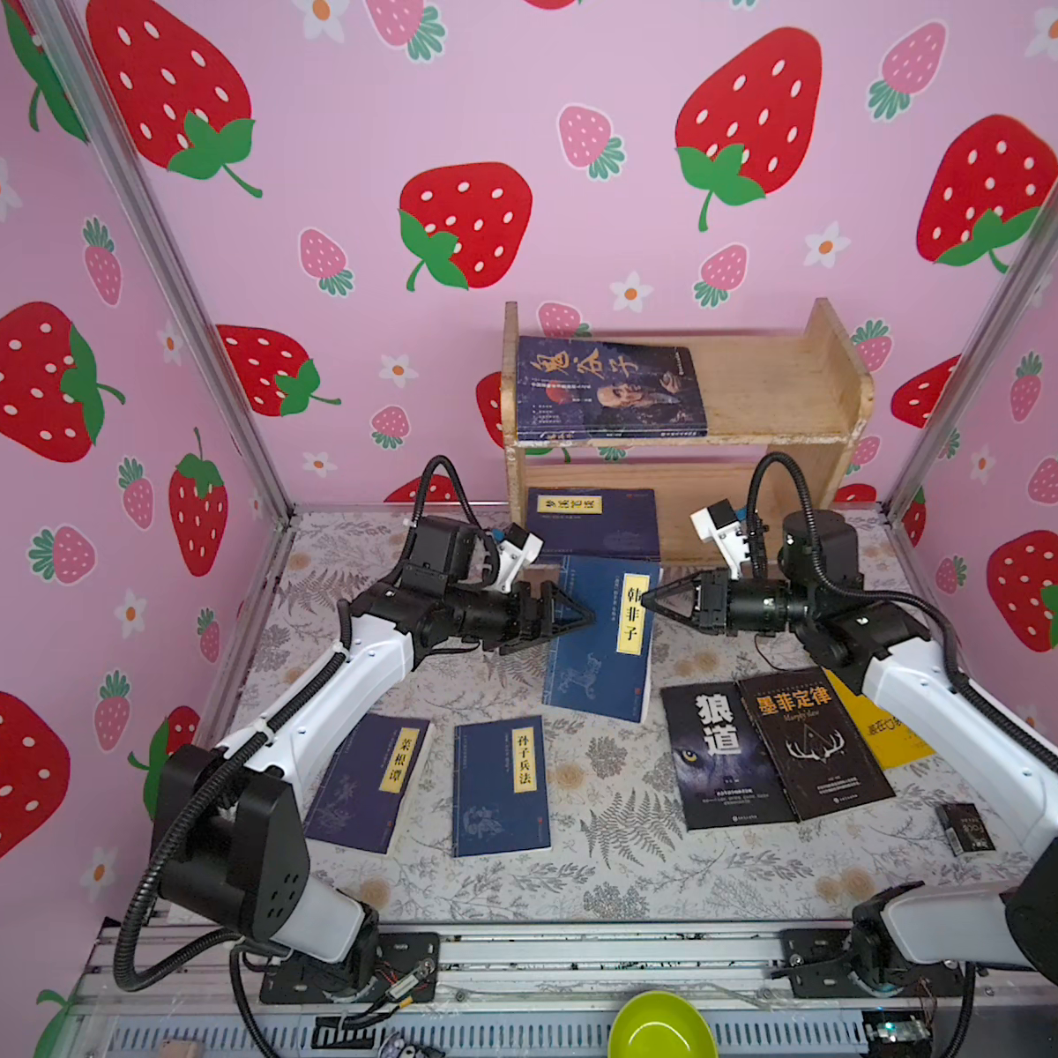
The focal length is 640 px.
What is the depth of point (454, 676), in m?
1.01
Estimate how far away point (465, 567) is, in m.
0.69
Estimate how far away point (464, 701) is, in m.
0.98
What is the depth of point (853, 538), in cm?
60.4
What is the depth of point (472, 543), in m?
0.69
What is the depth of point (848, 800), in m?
0.86
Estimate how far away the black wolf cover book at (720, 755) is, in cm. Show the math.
Physical span ~ 13.4 cm
Opposite edges: (674, 765), (765, 745)
Span in the image = sqrt((765 - 674)**2 + (765 - 745)**2) = 93 px
Distance from the camera = focal length * physical span / span in the image = 640 * 13.4 / 93 = 92.2 cm
